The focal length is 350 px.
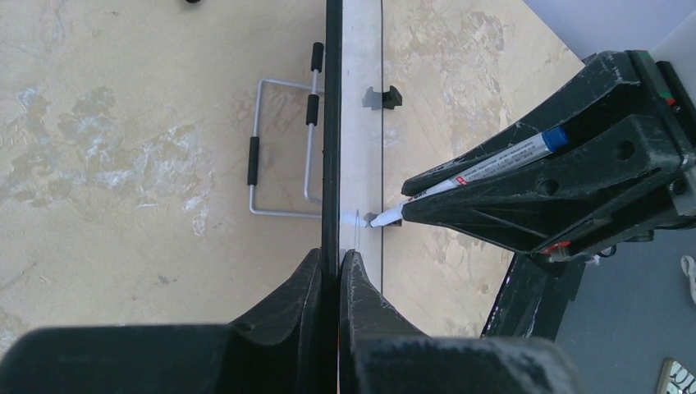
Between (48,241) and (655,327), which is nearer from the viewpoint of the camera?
(48,241)

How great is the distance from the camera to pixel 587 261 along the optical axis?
54.4 centimetres

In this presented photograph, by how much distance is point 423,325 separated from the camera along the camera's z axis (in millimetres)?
439

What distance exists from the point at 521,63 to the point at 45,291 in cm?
66.1

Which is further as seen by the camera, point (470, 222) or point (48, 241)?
point (48, 241)

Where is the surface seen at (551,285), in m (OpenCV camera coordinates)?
(0.291, 0.125, 0.513)

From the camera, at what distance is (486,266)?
0.48 meters

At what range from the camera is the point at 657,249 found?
61.1cm

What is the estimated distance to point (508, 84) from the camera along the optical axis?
1.770ft

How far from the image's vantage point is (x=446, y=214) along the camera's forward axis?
0.20 metres

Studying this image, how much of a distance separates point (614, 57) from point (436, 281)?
346 mm

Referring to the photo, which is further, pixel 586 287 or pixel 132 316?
pixel 586 287

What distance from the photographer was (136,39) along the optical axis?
0.35 meters

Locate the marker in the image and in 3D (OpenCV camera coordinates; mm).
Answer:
(484, 164), at (69, -19, 184)

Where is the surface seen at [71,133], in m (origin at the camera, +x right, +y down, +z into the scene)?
(-0.263, -0.062, 0.325)

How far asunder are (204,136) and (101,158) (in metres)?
0.10

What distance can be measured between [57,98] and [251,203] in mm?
200

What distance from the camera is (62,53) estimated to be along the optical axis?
33.0cm
